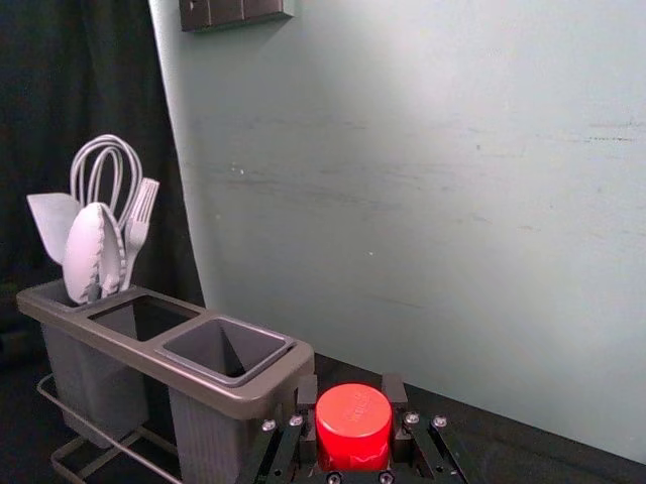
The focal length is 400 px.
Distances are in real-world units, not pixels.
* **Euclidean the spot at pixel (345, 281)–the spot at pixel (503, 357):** 32.7 cm
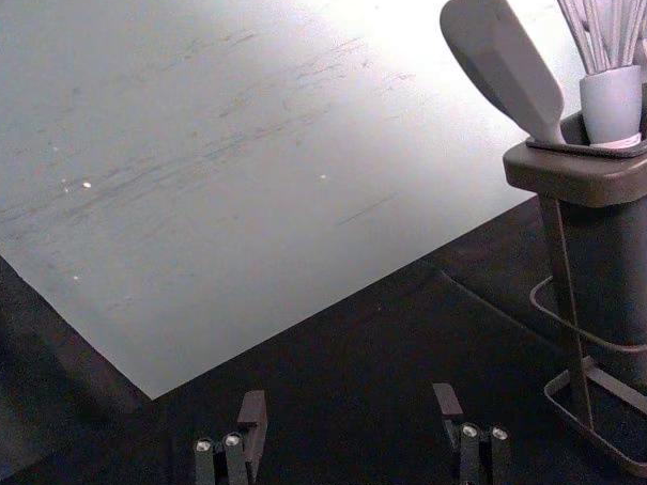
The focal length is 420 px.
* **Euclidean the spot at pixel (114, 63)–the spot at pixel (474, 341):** 56.3 cm
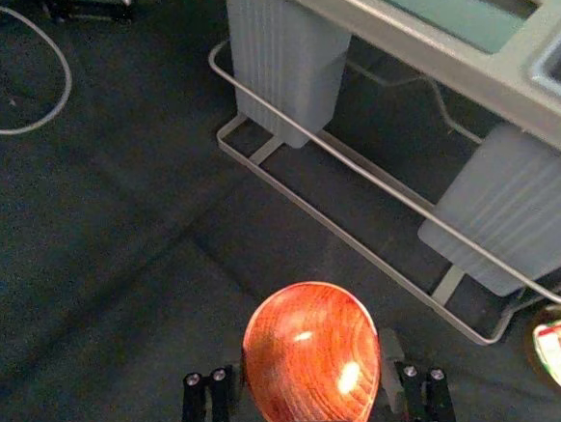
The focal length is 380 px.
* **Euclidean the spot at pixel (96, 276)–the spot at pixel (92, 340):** 4.1 cm
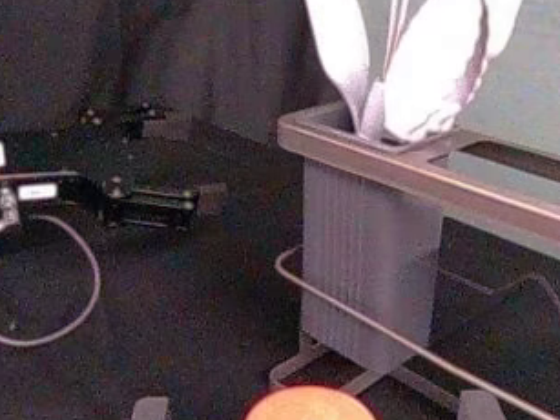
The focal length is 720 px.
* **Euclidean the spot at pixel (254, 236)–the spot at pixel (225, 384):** 18.3 cm
